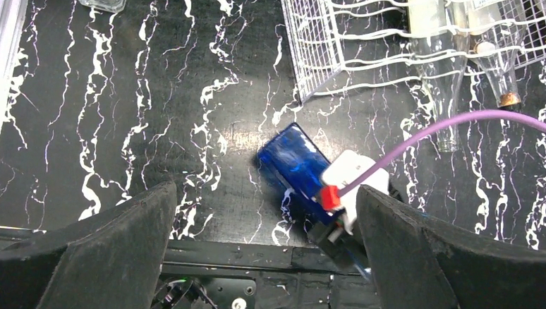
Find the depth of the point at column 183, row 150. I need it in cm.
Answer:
42.2 cm
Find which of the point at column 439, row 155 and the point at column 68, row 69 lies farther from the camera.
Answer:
the point at column 439, row 155
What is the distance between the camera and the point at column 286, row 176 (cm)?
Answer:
39.9 cm
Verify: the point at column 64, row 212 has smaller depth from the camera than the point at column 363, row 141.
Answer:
yes
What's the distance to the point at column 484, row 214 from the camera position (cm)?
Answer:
51.5 cm
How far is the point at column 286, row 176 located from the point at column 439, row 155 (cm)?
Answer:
28.4 cm
